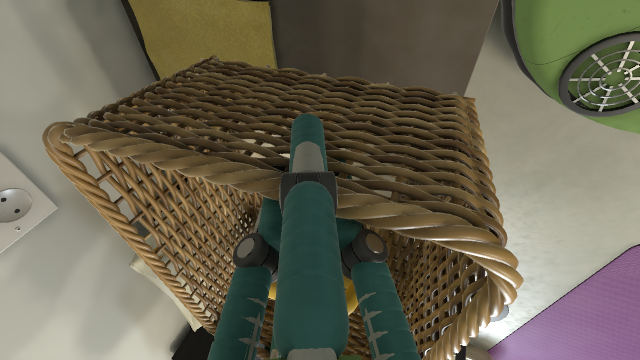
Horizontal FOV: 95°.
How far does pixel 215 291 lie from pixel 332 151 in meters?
0.31

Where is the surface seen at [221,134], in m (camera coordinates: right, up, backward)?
(-0.048, 0.022, -0.145)

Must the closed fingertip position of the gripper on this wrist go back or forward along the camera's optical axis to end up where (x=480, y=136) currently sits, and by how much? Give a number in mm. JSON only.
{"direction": "forward", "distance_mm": 26}

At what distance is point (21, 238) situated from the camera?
1.133 feet

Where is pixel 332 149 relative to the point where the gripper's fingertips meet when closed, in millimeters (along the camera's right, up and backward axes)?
(11, 9, -7)

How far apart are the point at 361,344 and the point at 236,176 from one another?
0.35m

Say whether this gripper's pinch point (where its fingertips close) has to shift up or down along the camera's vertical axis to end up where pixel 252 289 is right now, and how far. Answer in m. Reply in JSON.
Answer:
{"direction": "down", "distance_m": 0.041}

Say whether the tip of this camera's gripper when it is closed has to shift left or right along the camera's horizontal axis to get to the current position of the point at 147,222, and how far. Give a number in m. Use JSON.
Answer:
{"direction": "left", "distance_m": 0.136}

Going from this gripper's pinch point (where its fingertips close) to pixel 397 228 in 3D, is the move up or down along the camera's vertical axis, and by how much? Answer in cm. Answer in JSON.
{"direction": "down", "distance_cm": 2.2}

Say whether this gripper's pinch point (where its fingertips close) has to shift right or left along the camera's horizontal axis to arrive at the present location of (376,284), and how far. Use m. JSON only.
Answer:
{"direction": "right", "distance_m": 0.024}

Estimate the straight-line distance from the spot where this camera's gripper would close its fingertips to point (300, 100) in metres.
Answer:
0.06

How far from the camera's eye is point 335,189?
0.08 meters

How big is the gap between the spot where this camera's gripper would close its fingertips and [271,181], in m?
0.02

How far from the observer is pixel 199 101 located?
178mm

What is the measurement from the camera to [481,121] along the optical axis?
32.88 inches

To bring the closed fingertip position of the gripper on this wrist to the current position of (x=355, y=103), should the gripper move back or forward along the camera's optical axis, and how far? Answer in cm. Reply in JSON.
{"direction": "forward", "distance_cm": 4.4}

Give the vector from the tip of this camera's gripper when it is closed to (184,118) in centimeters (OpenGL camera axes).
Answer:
(-6.6, 2.7, -2.3)

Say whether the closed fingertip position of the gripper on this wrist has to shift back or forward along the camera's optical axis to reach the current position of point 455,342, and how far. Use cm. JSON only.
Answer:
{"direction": "forward", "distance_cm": 2.0}

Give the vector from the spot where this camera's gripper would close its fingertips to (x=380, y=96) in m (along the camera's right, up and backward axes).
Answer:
(0.041, 0.045, -0.046)

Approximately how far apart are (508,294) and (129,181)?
237 millimetres
